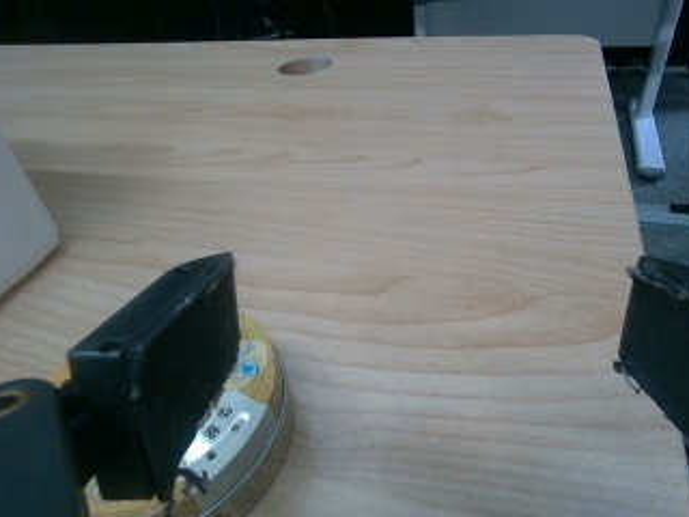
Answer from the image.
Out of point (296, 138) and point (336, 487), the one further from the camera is point (296, 138).
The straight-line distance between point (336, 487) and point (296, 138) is 22.8 cm.
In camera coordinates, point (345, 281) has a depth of 19.3 cm.
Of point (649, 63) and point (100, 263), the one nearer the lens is point (100, 263).
